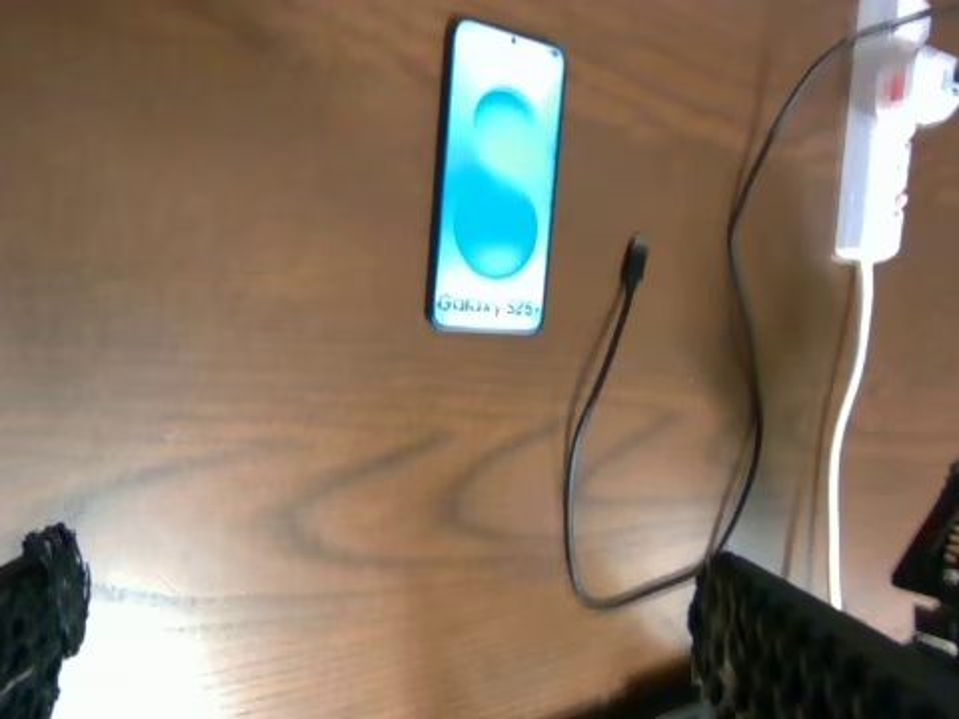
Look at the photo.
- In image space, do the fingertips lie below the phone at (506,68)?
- Yes.
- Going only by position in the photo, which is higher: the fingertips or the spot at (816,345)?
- The spot at (816,345).
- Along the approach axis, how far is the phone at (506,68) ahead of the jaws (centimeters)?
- Approx. 30.2 cm.
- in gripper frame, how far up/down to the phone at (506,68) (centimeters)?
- 6.0 cm up.
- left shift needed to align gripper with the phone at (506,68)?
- No.
